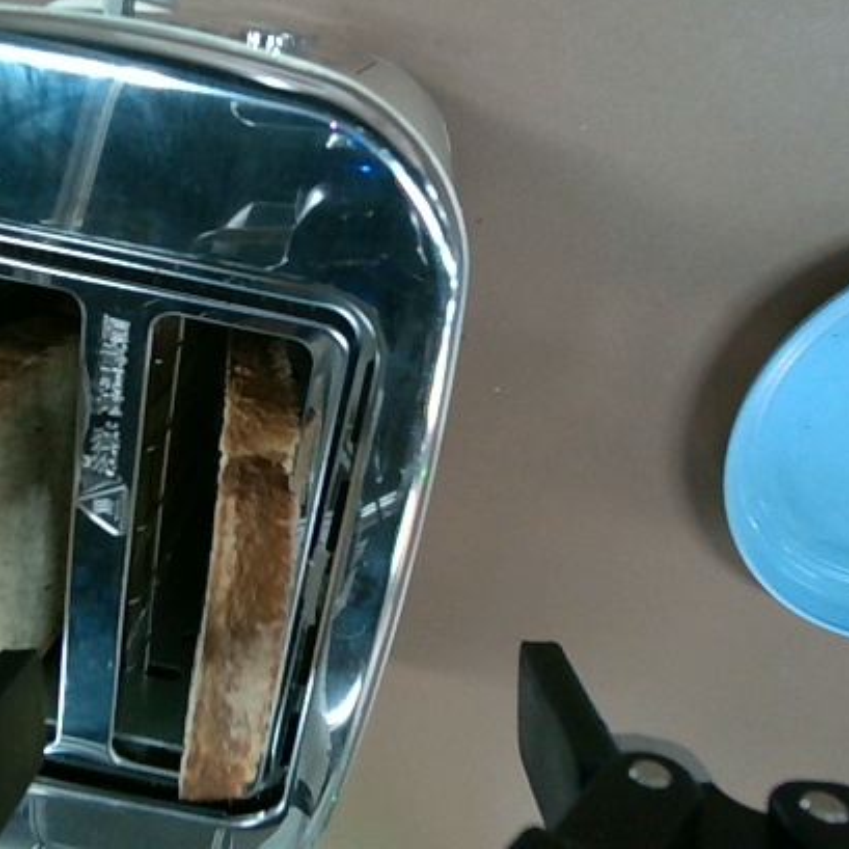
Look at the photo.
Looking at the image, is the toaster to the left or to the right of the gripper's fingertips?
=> Left.
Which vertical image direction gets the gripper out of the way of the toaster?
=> Down.
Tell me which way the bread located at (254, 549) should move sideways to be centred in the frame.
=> Right.
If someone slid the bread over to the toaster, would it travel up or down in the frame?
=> Up.
